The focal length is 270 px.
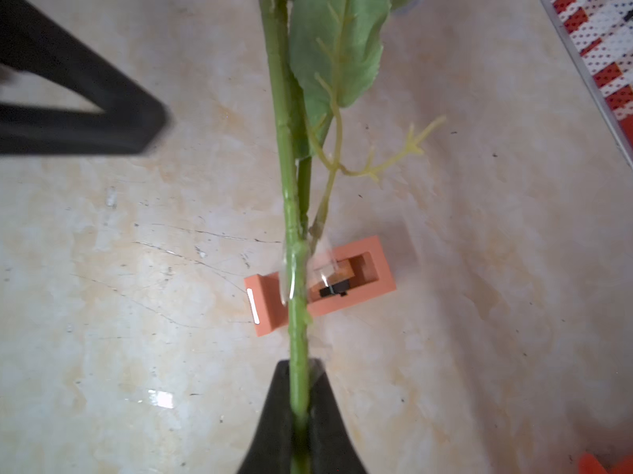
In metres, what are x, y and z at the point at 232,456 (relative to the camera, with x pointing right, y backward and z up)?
(-0.076, -0.235, -0.183)

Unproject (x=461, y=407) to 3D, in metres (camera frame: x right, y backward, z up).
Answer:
(0.130, -0.253, -0.144)

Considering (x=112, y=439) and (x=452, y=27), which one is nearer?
(x=112, y=439)

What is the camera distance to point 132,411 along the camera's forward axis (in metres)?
0.237

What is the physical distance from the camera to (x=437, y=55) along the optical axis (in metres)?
0.333

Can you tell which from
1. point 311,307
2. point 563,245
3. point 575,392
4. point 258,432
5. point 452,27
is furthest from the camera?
point 452,27

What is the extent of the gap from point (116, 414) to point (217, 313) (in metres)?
0.123

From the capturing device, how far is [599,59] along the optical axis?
35.1cm

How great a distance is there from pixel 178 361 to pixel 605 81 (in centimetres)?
57.7

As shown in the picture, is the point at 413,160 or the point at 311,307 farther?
the point at 413,160

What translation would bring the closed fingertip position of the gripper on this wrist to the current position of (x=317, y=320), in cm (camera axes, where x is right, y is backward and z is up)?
(0.7, -16.6, -2.6)

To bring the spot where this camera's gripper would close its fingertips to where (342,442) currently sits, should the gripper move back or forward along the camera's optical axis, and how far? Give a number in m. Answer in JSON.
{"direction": "back", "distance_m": 0.030}

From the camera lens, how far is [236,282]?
26.6cm

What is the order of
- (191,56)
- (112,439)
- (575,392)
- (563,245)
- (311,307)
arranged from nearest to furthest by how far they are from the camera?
(311,307) → (112,439) → (575,392) → (563,245) → (191,56)

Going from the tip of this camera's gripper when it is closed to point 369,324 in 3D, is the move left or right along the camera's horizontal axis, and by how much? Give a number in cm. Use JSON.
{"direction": "right", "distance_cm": 5.7}

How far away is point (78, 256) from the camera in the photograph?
26.3 cm

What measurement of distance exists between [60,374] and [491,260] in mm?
437

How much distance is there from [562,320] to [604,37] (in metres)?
0.328

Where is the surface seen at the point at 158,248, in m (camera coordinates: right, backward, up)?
(-0.168, -0.269, -0.011)

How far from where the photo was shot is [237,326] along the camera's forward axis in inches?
10.12

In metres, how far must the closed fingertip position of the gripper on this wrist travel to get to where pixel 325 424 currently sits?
0.029

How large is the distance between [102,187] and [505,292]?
1.436ft

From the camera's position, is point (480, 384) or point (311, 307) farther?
point (480, 384)

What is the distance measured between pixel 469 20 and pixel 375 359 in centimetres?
39.8

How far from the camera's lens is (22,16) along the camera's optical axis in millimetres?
73

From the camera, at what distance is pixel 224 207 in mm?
281

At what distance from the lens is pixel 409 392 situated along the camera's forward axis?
0.253 meters
